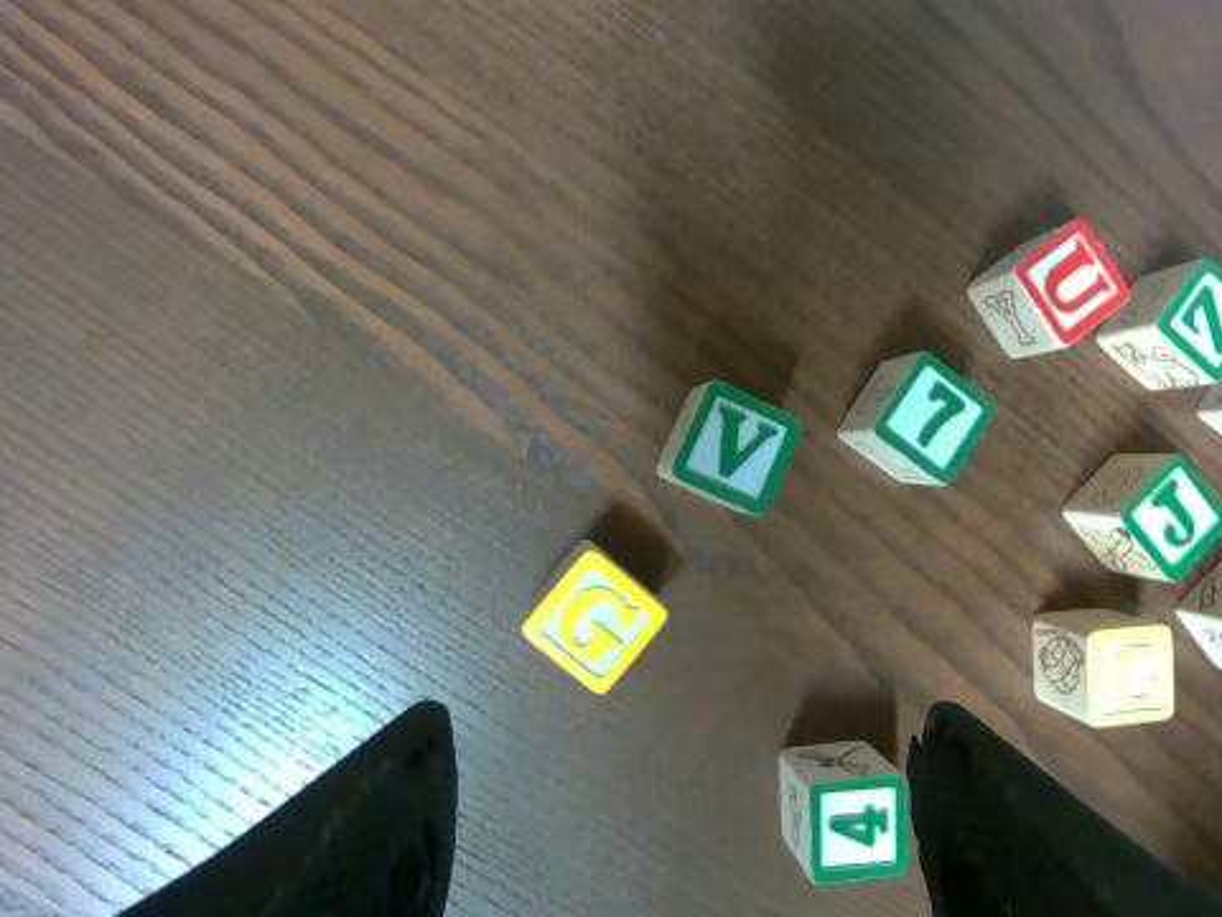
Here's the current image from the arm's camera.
[request] If you tore the picture into two strips with a vertical tear separating the green-edged cube at x=917, y=419 from the yellow cube at x=596, y=622, which strip would the yellow cube at x=596, y=622 be on, the right or left strip?
[reply] Left
[request] If you edit the photo so the green-edged cube at x=917, y=419 and the yellow cube at x=596, y=622 trade places, would the yellow cube at x=596, y=622 then be on the right or left of the green-edged cube at x=917, y=419?
[reply] Right
